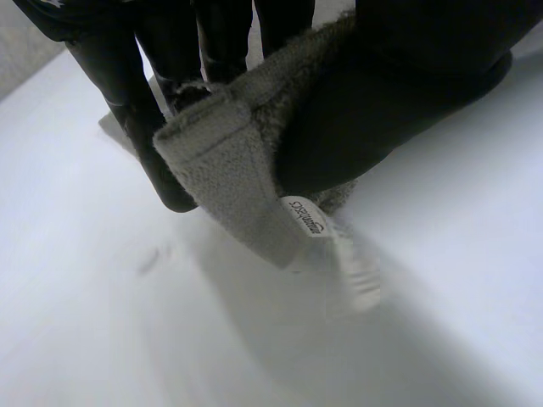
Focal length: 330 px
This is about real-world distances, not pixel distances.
If I drew a straight line from pixel <497, 389> to pixel <147, 313>, how long would it be? Tell me briefly.
The distance from pixel <497, 389> to pixel <147, 313> is 0.176 m.
Could you work out the distance between pixel <484, 209> and pixel <486, 331>? Use a full sentence.
In the real scene, pixel <484, 209> and pixel <486, 331> are separated by 0.057 m, point to point.
Which is closer to the camera if you compare pixel <497, 389> and pixel <147, 313>? Use a full sentence.
Of pixel <497, 389> and pixel <147, 313>, the lower depth value goes to pixel <497, 389>.
